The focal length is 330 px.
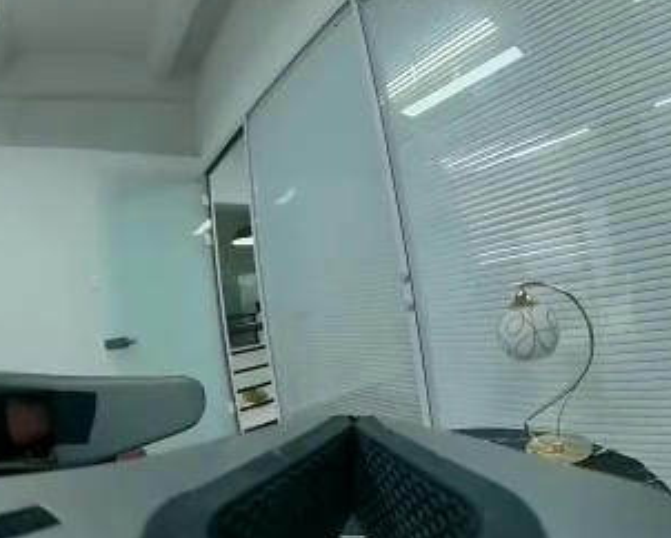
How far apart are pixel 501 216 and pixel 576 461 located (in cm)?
61.8

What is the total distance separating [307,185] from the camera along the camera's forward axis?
153.7 centimetres

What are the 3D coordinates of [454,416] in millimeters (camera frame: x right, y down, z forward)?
(374, 478, 988)

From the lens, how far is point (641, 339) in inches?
22.48

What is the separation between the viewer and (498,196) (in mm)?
830

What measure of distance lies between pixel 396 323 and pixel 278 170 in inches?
42.55

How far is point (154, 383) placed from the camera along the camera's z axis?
5.06 inches

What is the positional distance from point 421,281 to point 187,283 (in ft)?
7.140

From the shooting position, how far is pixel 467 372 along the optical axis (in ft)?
3.102

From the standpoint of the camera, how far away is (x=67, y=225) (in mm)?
2216

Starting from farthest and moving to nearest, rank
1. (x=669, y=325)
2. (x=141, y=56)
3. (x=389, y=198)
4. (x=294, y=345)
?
(x=141, y=56) → (x=294, y=345) → (x=389, y=198) → (x=669, y=325)

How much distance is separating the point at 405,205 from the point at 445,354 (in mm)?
505

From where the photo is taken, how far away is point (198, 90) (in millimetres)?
2925

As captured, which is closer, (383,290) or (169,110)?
(383,290)

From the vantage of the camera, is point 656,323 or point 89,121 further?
point 89,121

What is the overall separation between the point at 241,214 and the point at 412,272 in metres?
2.205

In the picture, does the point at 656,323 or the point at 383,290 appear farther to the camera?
the point at 383,290

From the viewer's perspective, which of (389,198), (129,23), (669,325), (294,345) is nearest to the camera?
(669,325)

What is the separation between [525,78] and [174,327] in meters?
2.715

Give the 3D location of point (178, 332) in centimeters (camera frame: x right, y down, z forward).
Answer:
(-124.8, 50.9, 254.5)

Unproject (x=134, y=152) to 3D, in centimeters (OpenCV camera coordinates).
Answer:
(-174.5, -98.1, 257.3)

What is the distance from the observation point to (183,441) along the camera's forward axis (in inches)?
94.50

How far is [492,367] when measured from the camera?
87.9 cm
